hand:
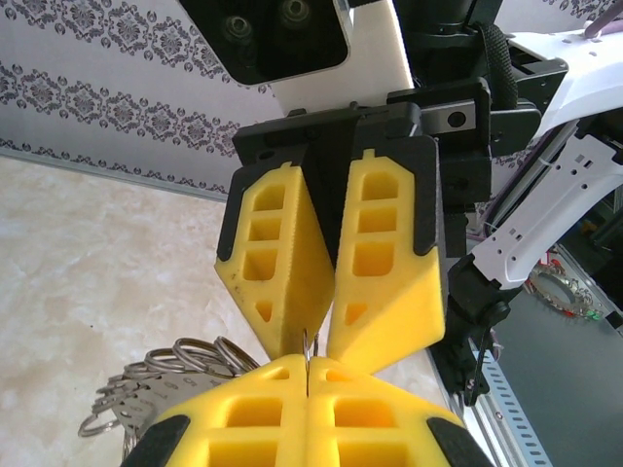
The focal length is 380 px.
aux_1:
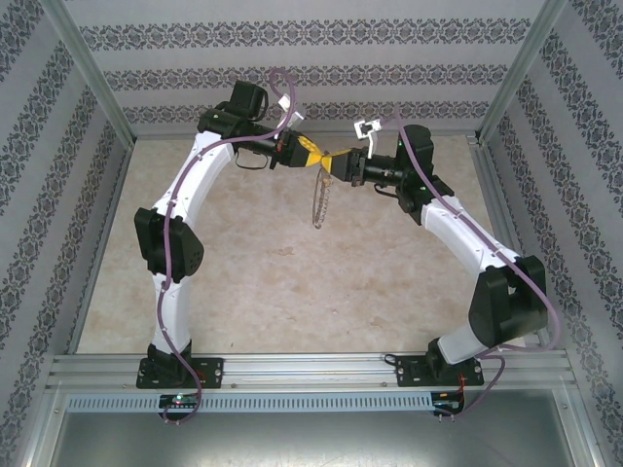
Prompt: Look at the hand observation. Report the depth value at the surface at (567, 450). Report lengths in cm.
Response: It's roughly 51.3 centimetres from the lens.

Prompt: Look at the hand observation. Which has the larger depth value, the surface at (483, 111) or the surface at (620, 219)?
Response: The surface at (620, 219) is more distant.

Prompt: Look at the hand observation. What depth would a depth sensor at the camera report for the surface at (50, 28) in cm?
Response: I'd estimate 54.5 centimetres.

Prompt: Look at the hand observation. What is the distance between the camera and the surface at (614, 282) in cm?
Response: About 282.9 centimetres from the camera.

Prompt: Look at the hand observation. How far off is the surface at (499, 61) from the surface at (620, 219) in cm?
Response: I get 381.2 centimetres.

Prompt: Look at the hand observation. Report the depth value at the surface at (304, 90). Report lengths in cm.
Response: It's 14.6 centimetres away.

